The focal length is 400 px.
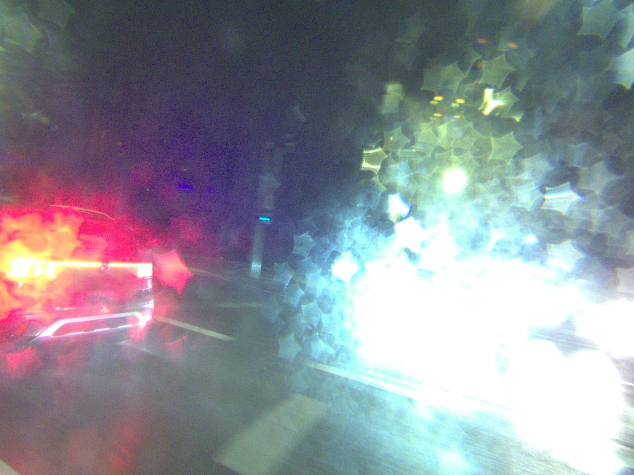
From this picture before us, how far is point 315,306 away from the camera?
10837 millimetres

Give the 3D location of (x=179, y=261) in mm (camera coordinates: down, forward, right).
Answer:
(1017, 17479, -6117)

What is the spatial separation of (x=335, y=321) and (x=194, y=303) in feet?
10.0

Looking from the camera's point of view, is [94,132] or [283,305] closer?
[283,305]

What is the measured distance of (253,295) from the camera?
11.0 m

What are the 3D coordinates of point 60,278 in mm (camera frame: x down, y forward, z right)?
(331, 3231, -2132)

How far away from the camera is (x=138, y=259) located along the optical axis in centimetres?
387

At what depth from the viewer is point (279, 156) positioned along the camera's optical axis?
656 inches

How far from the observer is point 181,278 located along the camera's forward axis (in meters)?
12.3

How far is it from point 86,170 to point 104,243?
2483 centimetres

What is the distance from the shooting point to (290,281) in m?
17.7

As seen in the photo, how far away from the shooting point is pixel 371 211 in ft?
217

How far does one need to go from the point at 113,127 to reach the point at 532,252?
79490 mm

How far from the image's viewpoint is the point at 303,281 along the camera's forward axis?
18.1 m

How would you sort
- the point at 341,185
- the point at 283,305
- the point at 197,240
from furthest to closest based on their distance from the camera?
the point at 341,185 > the point at 197,240 > the point at 283,305

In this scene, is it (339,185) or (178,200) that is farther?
(339,185)

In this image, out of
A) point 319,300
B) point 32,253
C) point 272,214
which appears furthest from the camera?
point 272,214

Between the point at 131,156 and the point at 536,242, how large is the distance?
256ft

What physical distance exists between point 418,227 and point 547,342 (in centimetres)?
6454

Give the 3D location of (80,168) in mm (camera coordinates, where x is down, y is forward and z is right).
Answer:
(-4168, 24405, -14784)

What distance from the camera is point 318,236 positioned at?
6682 centimetres

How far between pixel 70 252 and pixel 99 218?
76 centimetres
